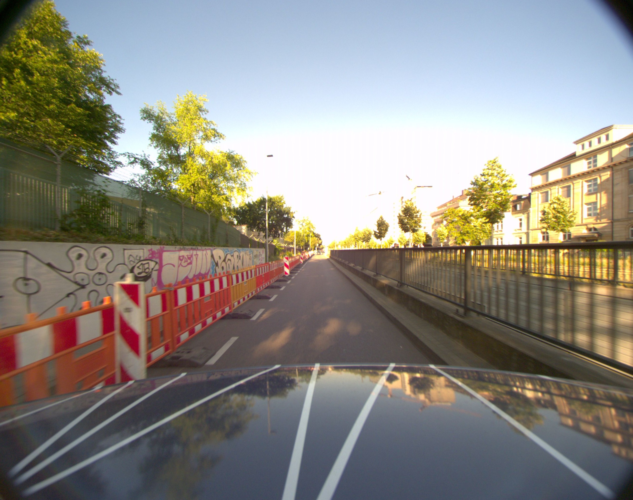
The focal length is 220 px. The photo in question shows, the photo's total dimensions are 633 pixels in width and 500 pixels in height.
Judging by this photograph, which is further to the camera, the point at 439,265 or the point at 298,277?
the point at 298,277

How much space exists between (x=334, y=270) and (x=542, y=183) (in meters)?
49.2

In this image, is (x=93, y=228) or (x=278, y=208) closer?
(x=93, y=228)

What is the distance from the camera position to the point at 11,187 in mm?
4702

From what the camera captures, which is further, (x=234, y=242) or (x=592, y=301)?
(x=234, y=242)

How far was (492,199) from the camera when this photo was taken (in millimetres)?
10986

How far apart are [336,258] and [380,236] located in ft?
25.6

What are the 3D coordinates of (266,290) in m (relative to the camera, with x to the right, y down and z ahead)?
(-2.16, 1.62, 9.37)

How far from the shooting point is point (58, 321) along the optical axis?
13.6 ft

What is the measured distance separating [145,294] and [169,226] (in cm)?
439

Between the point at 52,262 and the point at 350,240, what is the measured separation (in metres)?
58.3

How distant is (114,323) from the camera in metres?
2.06

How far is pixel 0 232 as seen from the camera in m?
4.55

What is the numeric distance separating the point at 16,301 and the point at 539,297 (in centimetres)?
1263

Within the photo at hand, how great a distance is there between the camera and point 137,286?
5.89 meters

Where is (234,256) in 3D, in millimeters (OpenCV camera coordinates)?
(-4696, 244, 12529)

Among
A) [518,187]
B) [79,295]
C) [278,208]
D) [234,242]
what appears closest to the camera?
[79,295]

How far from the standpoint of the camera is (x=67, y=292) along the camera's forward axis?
4248mm

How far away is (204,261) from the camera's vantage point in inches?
365

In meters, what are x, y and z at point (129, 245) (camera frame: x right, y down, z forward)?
(-6.15, -0.23, 7.26)

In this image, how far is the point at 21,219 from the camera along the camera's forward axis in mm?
4864

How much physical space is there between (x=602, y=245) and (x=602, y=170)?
11862 mm

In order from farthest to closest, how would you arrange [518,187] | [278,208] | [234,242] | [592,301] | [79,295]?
[278,208] > [234,242] > [518,187] > [592,301] > [79,295]
